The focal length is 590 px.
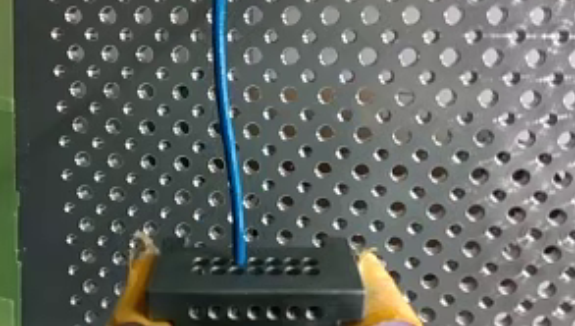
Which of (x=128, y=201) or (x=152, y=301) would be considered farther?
(x=128, y=201)

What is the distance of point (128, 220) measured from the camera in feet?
1.121

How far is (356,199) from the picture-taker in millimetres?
326

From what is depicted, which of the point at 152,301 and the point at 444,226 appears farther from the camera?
the point at 444,226

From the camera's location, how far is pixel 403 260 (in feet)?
1.079

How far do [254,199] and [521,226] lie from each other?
0.142 m

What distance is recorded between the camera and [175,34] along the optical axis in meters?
0.318

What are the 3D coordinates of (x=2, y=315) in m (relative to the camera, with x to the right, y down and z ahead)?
(-0.182, 0.097, 0.364)

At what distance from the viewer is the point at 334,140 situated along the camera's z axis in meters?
0.320

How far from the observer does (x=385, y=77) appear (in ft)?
1.034

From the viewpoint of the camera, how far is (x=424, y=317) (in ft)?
1.109

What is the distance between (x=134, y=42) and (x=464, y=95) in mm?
176

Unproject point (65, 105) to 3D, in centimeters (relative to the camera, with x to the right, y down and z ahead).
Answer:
(-12.8, -3.4, 33.6)

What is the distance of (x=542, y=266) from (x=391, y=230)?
0.080 m

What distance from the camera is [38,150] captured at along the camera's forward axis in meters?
0.340

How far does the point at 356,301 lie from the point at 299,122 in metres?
0.215

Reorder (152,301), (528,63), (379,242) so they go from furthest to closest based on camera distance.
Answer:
(379,242), (528,63), (152,301)

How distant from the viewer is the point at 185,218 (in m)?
0.338

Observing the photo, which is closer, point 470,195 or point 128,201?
point 470,195

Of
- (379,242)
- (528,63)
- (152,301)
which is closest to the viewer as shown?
(152,301)

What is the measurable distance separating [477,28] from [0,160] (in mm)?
275

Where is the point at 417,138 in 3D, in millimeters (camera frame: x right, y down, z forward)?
(67, -13, 316)

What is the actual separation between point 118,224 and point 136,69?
0.093 meters
